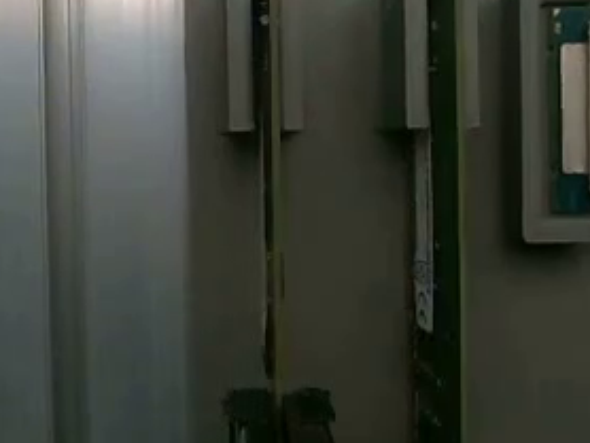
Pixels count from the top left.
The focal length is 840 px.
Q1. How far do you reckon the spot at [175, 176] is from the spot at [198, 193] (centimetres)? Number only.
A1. 0.7

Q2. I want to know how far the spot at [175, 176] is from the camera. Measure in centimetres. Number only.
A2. 19.4

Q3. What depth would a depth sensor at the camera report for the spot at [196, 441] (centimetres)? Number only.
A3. 19.9

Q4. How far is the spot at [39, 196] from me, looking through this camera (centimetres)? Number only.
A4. 19.3

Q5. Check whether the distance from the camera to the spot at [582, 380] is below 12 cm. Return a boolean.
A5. False

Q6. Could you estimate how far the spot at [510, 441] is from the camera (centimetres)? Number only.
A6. 20.3

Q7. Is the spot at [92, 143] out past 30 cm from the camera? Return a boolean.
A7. False

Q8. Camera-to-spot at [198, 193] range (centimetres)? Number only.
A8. 19.2

